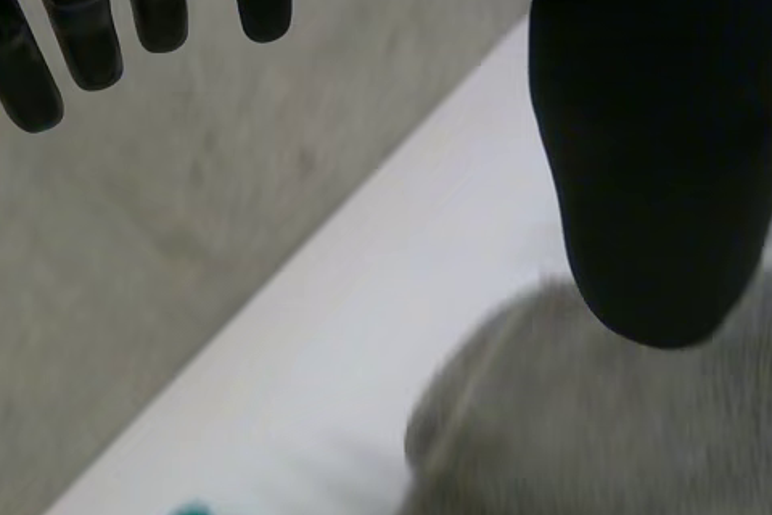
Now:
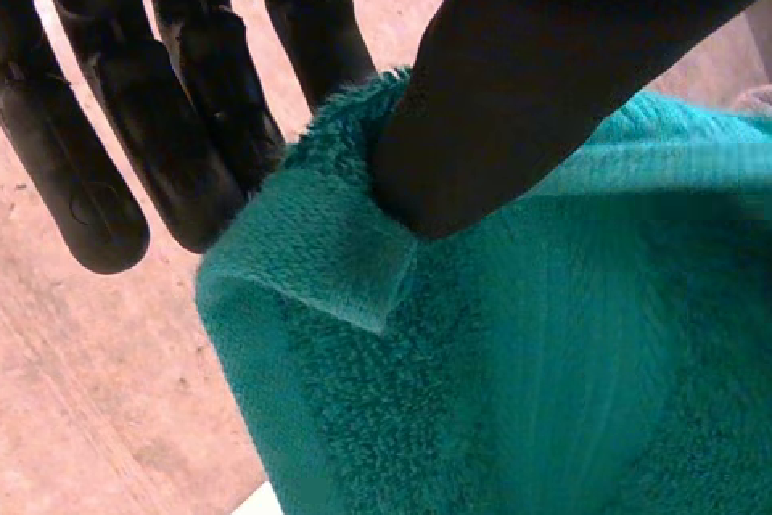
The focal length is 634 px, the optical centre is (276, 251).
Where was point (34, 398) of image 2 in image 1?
[48, 194]
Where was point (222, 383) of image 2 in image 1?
[234, 173]
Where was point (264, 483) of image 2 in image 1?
[283, 268]
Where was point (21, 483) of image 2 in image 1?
[48, 277]
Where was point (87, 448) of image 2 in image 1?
[108, 241]
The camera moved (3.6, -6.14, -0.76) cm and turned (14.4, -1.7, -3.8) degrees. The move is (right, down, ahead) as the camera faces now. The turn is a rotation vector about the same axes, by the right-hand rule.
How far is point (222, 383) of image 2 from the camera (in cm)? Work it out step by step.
Same point in image 1: (234, 173)
Lens distortion: small
Without the rotation = (234, 173) rotated by (-14.4, 1.7, 3.8) degrees = (253, 331)
Shift in y = 331 - 383 = -52 px
Pixels from centre = 331 - 251 = 80 px
Depth = (focal length · move down - pixels from centre · move ahead) / shift = (634 · (-6.14) - 80 · (-0.76)) / (-52) = (-3892.76 - (-60.8)) / (-52) = -3831.96 / (-52) = 73.7 cm
